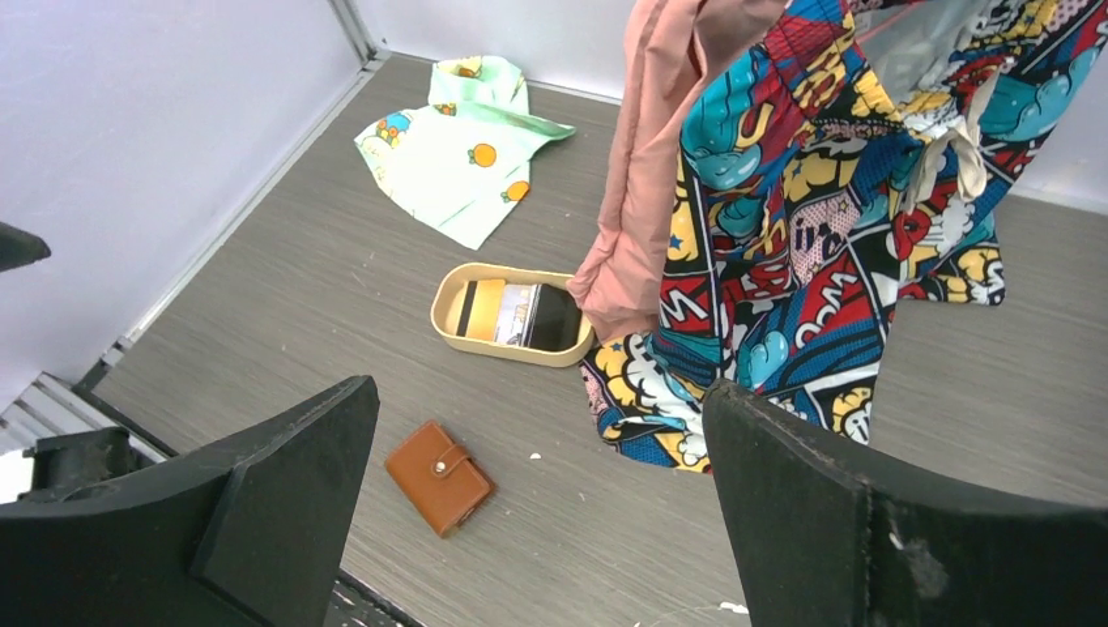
Prompt: how far away is the tan tray from the camera in this shot
Give it in centimeters.
Response: About 69.0 cm from the camera.

Prompt: Distance of the brown card holder from the lens (centimeters)?
Response: Approximately 56.4 cm.

Prompt: Would a 10 cm slot accommodate the brown card holder widthwise?
Response: yes

